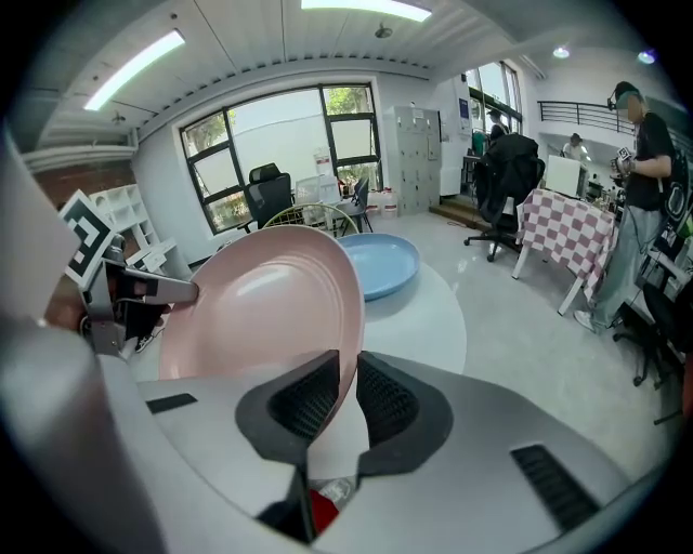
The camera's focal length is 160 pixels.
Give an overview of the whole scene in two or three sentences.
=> A wide fisheye view shows a bright indoor workspace with white walls, large windows and ceiling lights. In the foreground, gripper jaws are at a pink plate, with a blue plate on a round white table behind it. Office chairs, lockers, a table with a checked cloth and a few people are visible farther back.
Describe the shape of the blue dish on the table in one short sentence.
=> The blue dish is round and shallow.
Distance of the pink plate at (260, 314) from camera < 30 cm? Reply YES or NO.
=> YES
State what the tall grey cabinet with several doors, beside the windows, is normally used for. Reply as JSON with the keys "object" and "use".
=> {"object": "locker cabinet", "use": "storing belongings"}
